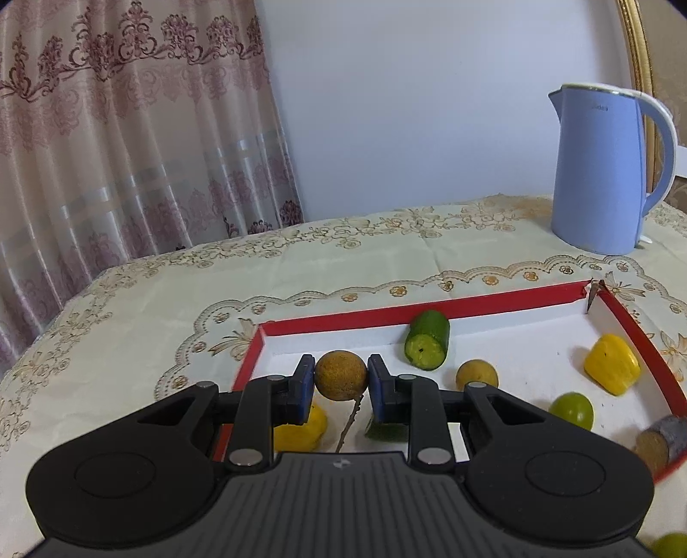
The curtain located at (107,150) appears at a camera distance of 64.2cm.
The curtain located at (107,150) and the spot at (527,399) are 99.1cm apart.
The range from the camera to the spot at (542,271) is 32.4cm.
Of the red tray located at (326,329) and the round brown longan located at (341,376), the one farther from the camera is the red tray.
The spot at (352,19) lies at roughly 84.1cm from the camera.
